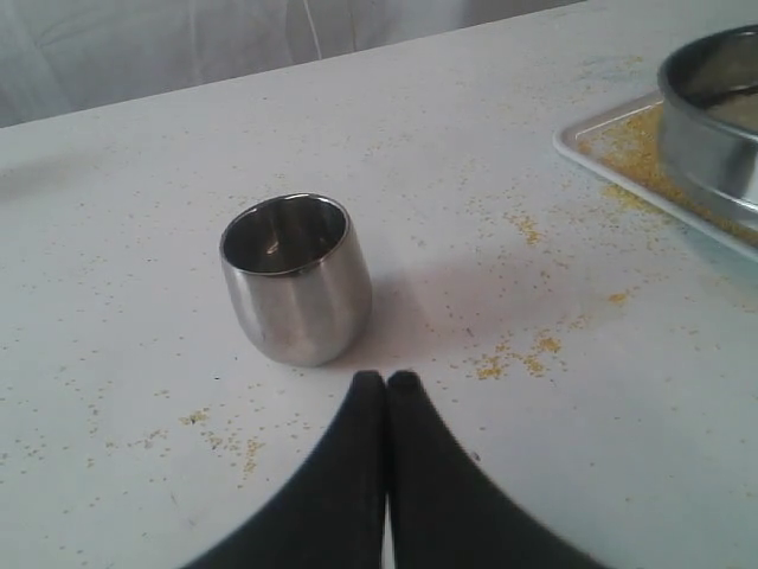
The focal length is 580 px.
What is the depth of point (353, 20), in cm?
74.0
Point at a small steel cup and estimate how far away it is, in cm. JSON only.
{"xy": [299, 283], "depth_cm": 27.0}
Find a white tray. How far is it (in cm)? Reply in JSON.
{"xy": [566, 139], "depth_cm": 46.7}
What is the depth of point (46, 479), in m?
0.289
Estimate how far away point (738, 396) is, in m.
0.272
